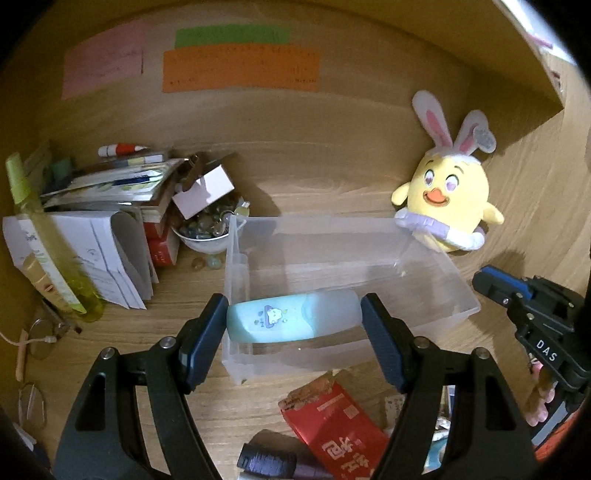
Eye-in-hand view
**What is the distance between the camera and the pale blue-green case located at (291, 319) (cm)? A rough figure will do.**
About 11 cm

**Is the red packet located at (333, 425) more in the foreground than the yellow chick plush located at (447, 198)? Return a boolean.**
True

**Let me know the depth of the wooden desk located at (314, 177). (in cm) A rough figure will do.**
About 36 cm

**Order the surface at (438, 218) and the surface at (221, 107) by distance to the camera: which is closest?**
The surface at (221, 107)

